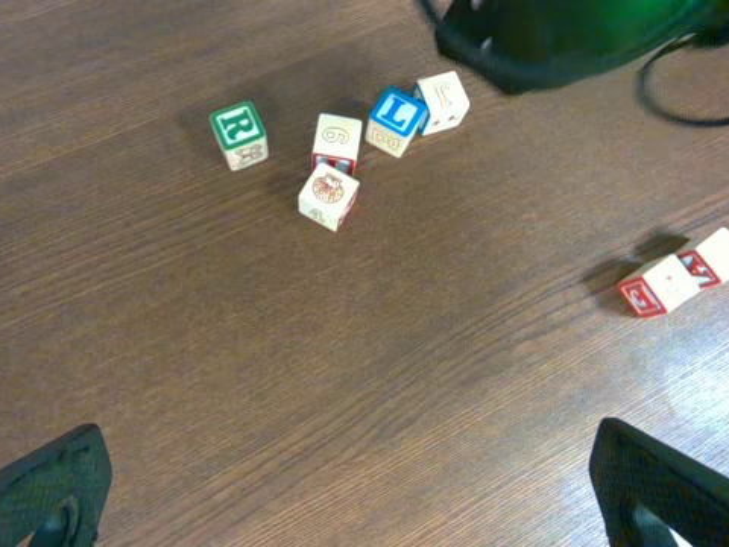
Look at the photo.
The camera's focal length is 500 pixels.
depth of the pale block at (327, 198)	32.2 centimeters
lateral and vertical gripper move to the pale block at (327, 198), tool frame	left: 1.7 centimeters, down: 2.5 centimeters
